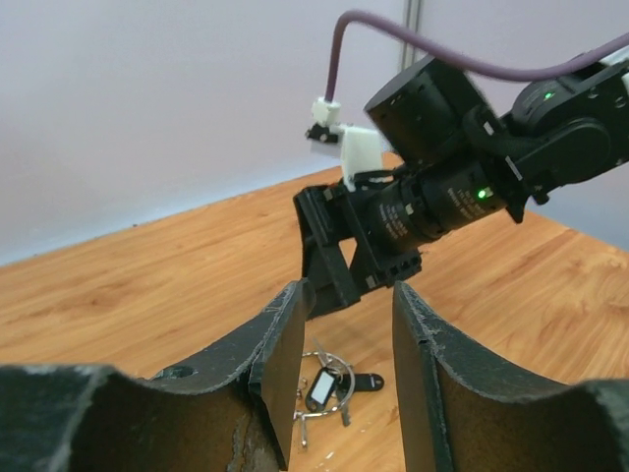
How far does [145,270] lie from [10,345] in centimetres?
16.8

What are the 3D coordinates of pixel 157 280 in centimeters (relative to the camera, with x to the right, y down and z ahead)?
(-20.7, 6.0, 58.2)

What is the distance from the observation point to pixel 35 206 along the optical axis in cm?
63.1

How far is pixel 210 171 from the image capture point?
30.31 inches

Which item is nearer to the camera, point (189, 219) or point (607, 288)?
point (607, 288)

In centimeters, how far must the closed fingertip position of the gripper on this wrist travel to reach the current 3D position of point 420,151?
15.8

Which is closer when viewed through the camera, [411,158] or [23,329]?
[411,158]

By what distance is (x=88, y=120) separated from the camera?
2.053 ft

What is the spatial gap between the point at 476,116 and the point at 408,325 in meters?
0.20

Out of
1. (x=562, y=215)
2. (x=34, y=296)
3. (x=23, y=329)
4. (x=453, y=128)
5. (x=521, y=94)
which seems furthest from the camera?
(x=562, y=215)

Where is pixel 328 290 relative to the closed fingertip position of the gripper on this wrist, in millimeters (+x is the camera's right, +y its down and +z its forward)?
(0, 26, 204)

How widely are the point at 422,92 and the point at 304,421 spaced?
0.998ft

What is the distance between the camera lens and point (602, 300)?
1.765 ft

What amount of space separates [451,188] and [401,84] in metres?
0.08

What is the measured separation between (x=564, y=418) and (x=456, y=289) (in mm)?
554

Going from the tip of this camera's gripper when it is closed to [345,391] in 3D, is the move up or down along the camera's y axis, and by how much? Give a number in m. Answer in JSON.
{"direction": "down", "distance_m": 0.137}

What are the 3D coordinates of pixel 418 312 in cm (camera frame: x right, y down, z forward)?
(2.7, 2.0, 10.9)

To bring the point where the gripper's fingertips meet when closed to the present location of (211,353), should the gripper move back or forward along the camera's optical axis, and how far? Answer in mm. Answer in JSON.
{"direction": "back", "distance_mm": 62}

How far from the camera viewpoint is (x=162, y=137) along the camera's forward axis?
69.5cm

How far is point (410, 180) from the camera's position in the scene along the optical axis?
1.040ft

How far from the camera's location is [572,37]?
2.192ft

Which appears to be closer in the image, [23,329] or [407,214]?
[407,214]

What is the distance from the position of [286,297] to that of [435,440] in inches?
2.43

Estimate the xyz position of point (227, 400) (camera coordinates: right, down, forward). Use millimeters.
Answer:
(-11, 21, 55)

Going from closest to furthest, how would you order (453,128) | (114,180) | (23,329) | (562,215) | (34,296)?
(453,128) < (23,329) < (34,296) < (114,180) < (562,215)

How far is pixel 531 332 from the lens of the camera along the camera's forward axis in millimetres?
490

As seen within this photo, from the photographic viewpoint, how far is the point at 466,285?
569 millimetres
